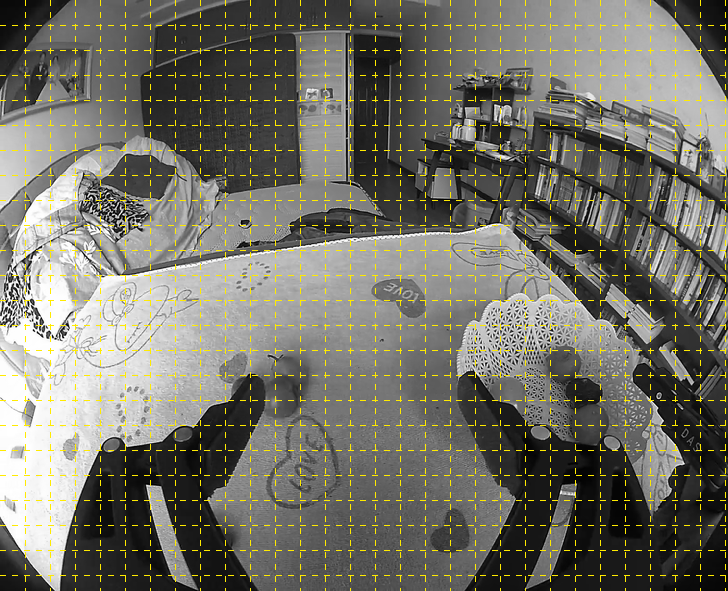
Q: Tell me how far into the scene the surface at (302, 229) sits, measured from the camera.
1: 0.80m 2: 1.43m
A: 1
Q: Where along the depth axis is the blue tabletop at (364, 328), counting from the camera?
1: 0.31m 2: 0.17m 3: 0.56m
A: 1
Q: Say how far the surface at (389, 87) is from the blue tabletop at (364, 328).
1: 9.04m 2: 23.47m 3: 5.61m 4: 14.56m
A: 3
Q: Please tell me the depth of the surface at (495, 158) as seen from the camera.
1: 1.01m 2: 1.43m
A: 2
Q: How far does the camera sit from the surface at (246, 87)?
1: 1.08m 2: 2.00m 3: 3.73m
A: 2
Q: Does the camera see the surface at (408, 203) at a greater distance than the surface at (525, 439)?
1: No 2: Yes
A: 2
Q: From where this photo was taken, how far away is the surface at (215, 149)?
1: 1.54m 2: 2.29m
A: 2
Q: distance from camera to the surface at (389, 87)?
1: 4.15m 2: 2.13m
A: 1
